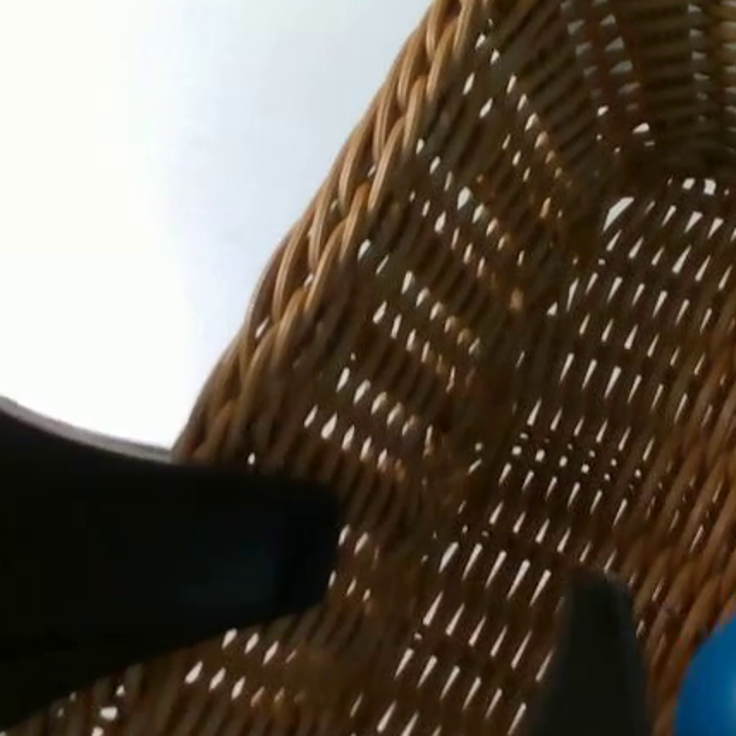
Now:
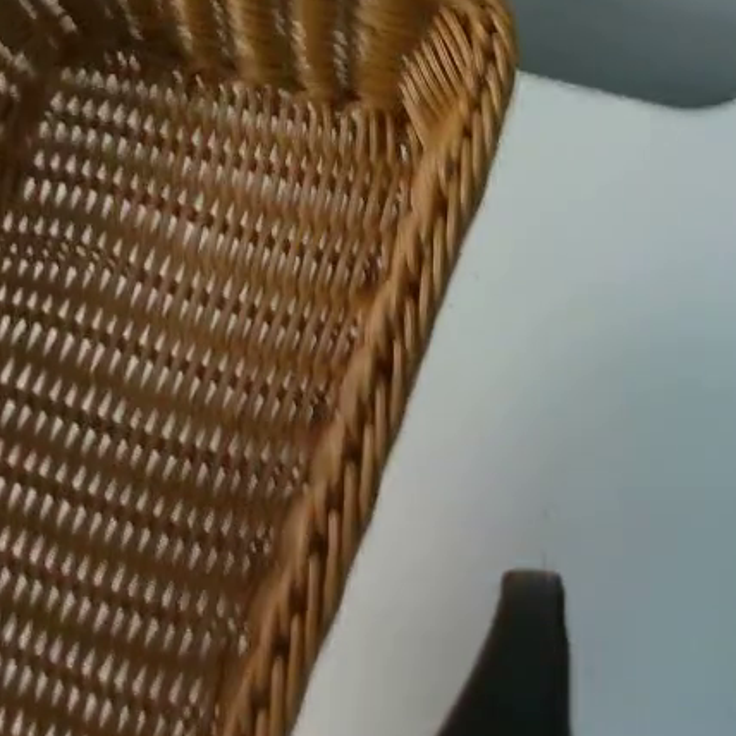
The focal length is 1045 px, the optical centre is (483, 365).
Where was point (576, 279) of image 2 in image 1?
out of view
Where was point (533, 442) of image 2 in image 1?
out of view
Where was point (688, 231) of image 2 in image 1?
out of view
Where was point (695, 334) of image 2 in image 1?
out of view
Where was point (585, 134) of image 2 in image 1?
out of view
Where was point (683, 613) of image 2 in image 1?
out of view
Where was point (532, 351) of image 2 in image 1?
out of view
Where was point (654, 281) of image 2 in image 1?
out of view
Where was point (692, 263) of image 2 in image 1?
out of view
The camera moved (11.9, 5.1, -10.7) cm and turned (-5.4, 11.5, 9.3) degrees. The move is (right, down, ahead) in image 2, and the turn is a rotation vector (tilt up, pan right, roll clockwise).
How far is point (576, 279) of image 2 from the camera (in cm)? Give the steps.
In image 1: out of view, so can't triangulate
Depth by eye ≈ 51.3 cm
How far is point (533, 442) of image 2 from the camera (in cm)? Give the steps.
In image 1: out of view, so can't triangulate
Depth by eye ≈ 48.9 cm
